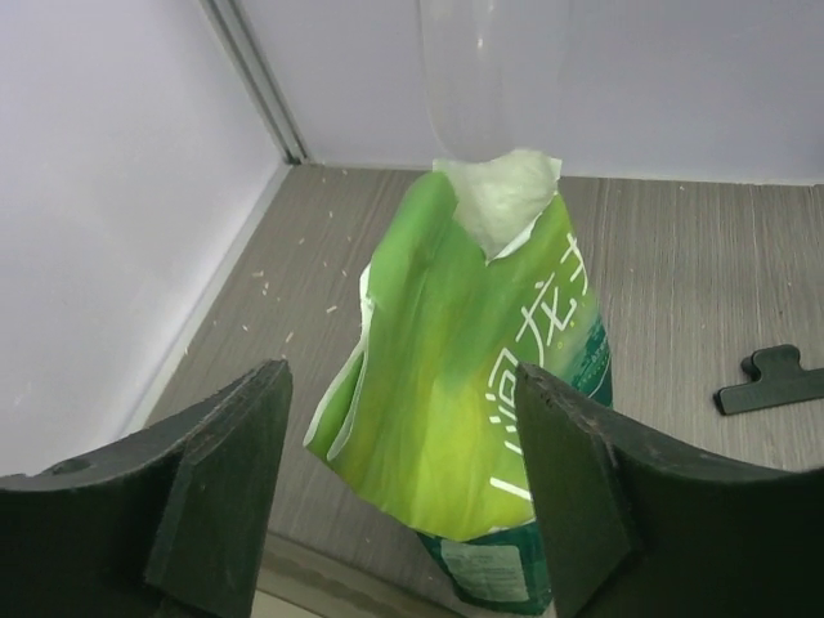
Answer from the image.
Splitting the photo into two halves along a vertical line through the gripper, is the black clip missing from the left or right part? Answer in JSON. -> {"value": "left"}
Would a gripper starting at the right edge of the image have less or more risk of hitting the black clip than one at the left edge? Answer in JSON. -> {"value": "more"}
